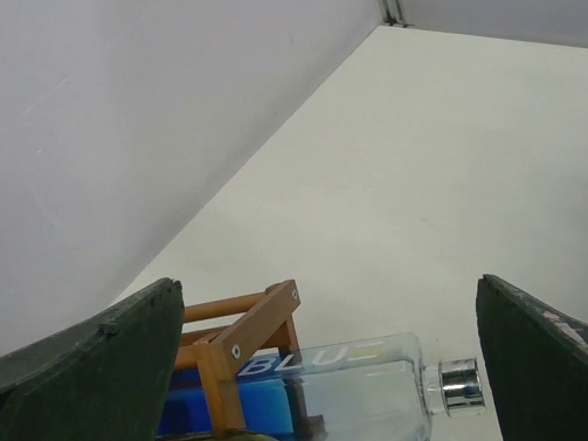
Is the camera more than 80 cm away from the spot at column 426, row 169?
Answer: nope
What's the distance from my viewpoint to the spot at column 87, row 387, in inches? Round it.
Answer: about 4 in
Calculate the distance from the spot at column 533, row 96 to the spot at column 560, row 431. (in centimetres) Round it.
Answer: about 61 cm
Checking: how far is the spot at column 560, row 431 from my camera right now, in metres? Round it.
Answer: about 0.09 m
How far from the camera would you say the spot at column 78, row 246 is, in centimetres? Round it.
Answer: about 64 cm
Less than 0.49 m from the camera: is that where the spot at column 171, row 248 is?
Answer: nope
